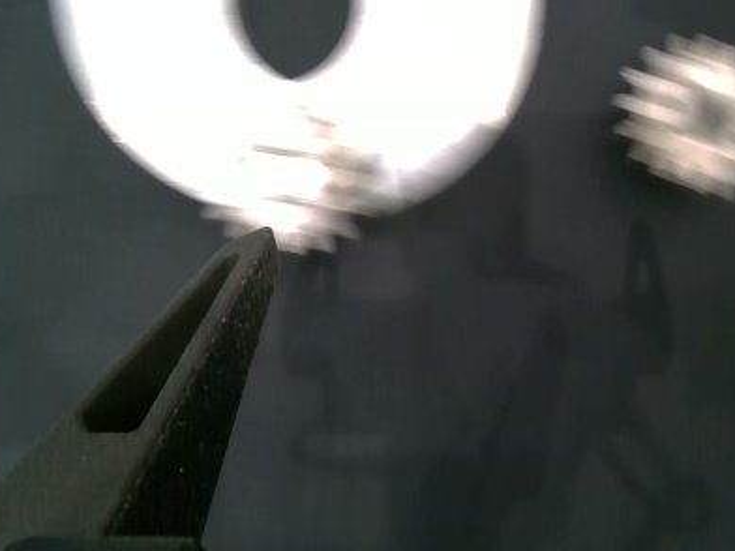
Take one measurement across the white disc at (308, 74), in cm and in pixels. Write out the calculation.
Physical size ≈ 15.0 cm
Edge pixels: (74, 74), (529, 74)
Apparent size = 529 - 74 = 455 px
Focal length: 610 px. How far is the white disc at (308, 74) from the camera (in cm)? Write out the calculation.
Distance = focal length * physical size / apparent size = 610 * 15.0 / 455 = 20.1 cm
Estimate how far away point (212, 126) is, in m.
0.20
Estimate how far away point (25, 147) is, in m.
0.20
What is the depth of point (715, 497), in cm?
22.7
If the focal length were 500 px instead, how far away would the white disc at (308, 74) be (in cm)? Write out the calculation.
Distance = focal length * physical size / apparent size = 500 * 15.0 / 455 = 16.5 cm
